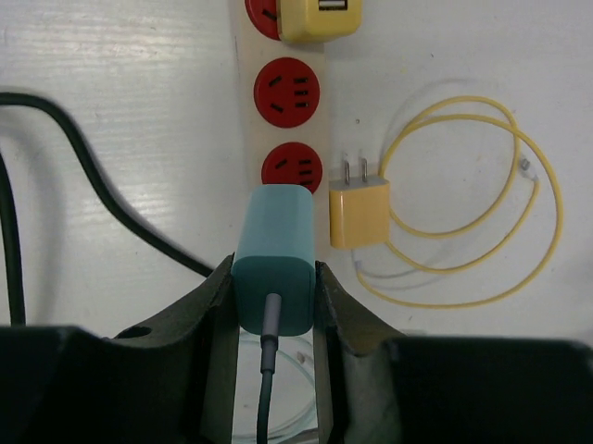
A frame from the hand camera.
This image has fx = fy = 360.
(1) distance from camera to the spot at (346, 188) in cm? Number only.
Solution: 23.3
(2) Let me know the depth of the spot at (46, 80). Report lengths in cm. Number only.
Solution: 19.4
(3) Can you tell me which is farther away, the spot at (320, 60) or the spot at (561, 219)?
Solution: spot at (561, 219)
